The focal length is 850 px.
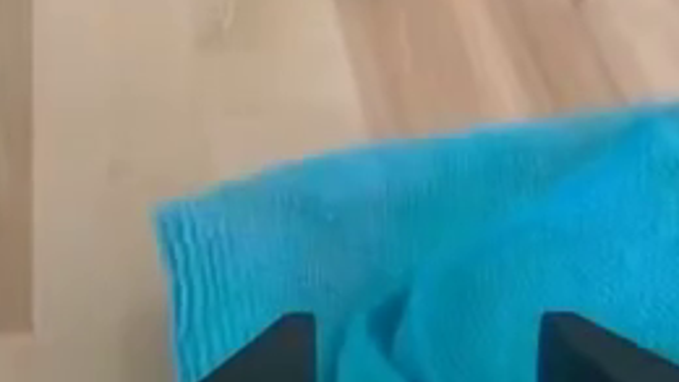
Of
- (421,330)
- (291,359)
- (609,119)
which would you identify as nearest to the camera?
(291,359)

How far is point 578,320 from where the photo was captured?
10.1cm

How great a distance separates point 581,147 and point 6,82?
150 millimetres

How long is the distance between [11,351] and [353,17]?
0.439ft

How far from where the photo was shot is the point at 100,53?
237mm

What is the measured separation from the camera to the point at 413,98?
23.7 cm

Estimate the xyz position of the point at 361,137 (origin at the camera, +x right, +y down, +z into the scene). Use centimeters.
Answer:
(0.6, -1.4, 22.8)

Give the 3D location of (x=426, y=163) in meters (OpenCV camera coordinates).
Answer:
(0.020, -0.006, 0.195)

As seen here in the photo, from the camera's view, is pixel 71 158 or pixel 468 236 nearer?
pixel 468 236

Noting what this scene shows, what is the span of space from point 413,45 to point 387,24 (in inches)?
0.43

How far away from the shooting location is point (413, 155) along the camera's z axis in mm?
196

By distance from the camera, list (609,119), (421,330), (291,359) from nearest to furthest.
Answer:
(291,359) < (421,330) < (609,119)

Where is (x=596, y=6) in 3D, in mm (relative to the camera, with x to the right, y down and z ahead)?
(81, -58, 266)

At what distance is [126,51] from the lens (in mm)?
237

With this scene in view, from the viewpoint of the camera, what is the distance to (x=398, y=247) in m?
0.184

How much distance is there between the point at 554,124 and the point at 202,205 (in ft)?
0.285

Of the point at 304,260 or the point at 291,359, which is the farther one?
the point at 304,260

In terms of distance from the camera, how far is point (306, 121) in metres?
0.229

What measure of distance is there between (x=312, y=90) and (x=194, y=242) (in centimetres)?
7.1

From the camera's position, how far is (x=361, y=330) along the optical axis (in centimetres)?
17.0

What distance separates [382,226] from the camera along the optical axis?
18.6cm

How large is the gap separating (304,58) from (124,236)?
0.243ft

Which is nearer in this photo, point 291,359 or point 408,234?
point 291,359
